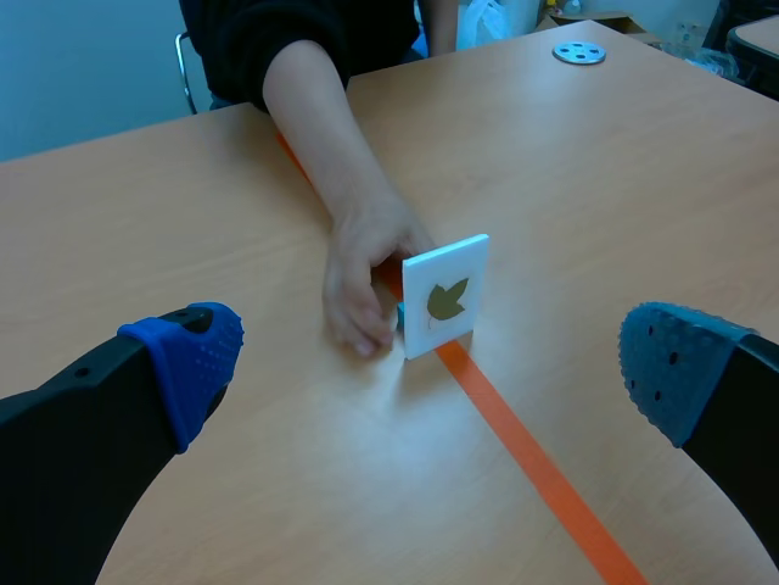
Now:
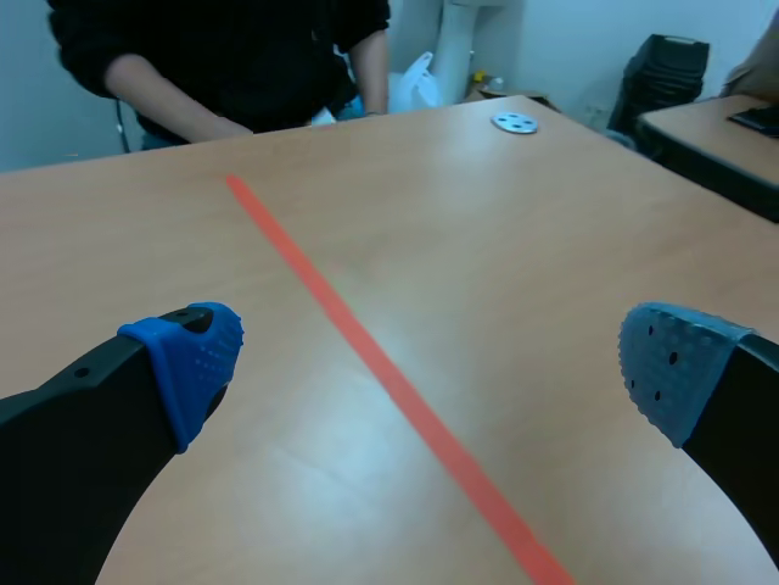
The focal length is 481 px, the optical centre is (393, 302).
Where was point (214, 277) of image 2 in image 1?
[267, 233]
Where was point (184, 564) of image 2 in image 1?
[241, 491]
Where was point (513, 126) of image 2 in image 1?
[576, 56]
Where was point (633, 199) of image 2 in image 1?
[711, 131]
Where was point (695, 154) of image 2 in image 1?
out of view
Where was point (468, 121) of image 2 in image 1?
[529, 54]
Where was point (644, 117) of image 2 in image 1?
[734, 33]
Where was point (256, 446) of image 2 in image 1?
[303, 391]
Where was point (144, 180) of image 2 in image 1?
[202, 143]
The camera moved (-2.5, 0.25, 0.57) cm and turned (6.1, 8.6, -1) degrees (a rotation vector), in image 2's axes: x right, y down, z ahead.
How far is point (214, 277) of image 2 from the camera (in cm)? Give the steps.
Match in image 1: (267, 233)
Lens distortion: small
Corrected for the turn = (267, 233) rotated by (-6.1, -8.6, 1) degrees = (189, 280)
Shift in x = 189 - 214 = -25 px
Pixels from centre = 189 - 393 = -204 px
Depth = (focal length * move right - pixels from centre * move ahead) / shift = (481 * (-2.5) - (-204) * 0.57) / (-25) = (-1202.5 - (-116.28)) / (-25) = -1086.22 / (-25) = 43.4 cm
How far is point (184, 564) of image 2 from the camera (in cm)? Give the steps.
Match in image 1: (241, 491)
Lens distortion: small
Corrected for the turn = (241, 491) rotated by (-6.1, -8.6, 1) degrees = (142, 564)
Shift in x = 142 - 184 = -42 px
Pixels from centre = 142 - 393 = -251 px
Depth = (focal length * move right - pixels from centre * move ahead) / shift = (481 * (-2.5) - (-251) * 0.57) / (-42) = (-1202.5 - (-143.07)) / (-42) = -1059.43 / (-42) = 25.2 cm
